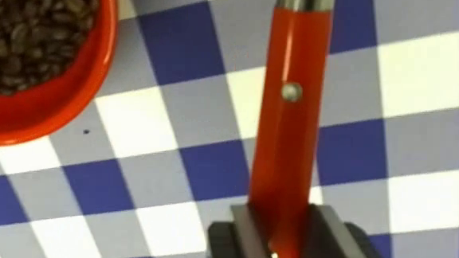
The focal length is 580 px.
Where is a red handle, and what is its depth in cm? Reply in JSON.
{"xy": [301, 29], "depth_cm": 14.3}
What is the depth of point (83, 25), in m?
0.306
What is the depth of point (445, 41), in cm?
30.4
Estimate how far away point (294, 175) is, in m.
0.156
